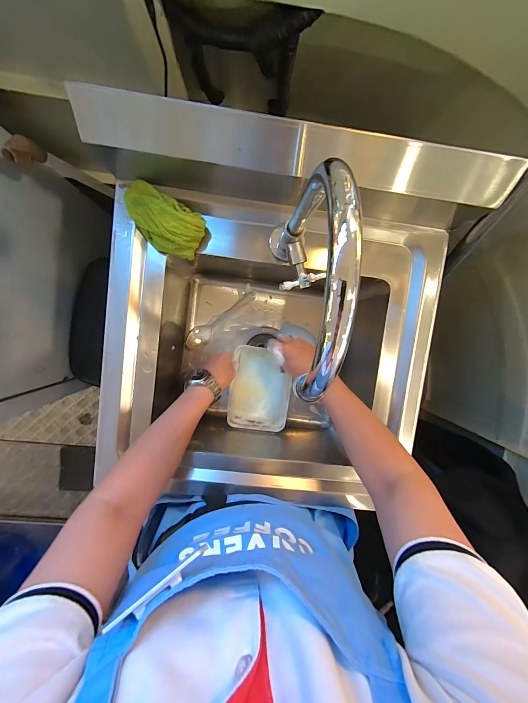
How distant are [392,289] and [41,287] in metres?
0.743

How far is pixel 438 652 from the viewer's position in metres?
0.172

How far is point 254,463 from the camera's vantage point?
535mm

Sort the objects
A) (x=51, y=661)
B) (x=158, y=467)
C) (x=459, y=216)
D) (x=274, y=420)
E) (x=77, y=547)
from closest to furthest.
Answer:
(x=51, y=661) < (x=77, y=547) < (x=158, y=467) < (x=459, y=216) < (x=274, y=420)

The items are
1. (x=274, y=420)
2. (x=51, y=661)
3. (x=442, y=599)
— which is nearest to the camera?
(x=51, y=661)

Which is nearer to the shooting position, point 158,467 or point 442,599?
point 442,599

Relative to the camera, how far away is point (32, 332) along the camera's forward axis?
0.635 metres

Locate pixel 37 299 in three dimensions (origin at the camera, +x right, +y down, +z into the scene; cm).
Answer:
(-51.4, -11.9, 62.8)

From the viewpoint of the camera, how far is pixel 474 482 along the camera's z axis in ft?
1.904

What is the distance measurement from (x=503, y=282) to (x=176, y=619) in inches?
29.14

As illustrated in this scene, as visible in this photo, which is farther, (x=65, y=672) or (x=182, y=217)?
(x=182, y=217)

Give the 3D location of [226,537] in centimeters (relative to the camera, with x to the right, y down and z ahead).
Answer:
(-4.2, 20.7, 30.7)

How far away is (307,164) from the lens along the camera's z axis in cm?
44.3

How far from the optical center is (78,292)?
775 millimetres

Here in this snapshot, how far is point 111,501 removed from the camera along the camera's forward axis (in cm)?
29.2

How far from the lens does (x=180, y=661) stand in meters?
0.172

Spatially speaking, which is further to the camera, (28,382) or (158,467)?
(28,382)

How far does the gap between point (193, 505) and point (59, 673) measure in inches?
9.87

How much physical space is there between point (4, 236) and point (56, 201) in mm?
169

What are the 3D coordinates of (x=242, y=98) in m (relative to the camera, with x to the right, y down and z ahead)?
(-0.038, -0.436, 0.474)

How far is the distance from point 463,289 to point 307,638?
0.753 meters

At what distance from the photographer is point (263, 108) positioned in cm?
49.1

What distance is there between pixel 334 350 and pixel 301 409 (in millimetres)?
508
